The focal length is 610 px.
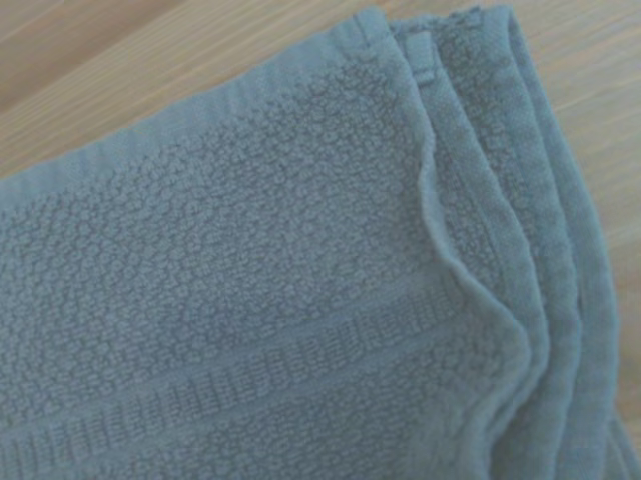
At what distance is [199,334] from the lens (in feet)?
0.591

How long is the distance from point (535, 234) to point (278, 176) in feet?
0.231

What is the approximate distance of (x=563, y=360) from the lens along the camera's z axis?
5.84 inches

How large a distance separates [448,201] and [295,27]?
75 mm

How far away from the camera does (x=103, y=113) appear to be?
8.26 inches

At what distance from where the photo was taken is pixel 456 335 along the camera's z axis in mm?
155

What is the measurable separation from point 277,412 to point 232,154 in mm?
76

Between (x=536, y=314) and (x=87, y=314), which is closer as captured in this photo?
(x=536, y=314)

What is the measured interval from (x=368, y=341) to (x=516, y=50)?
8.5 cm

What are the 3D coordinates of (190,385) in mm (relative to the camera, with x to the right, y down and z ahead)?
(-39, 43, 188)

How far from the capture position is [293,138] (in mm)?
174

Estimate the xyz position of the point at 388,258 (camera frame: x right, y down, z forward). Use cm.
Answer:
(1.8, 0.4, 16.3)

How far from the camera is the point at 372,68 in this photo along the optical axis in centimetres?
16.7

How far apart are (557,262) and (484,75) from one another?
0.167 ft

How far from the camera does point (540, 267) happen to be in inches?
5.95

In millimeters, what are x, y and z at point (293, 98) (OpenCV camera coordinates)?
(-7, -41, 174)

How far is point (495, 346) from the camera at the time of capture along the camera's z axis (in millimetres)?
150

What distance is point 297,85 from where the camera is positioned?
0.569ft

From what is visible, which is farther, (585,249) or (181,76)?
(181,76)

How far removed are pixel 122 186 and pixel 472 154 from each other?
0.331ft
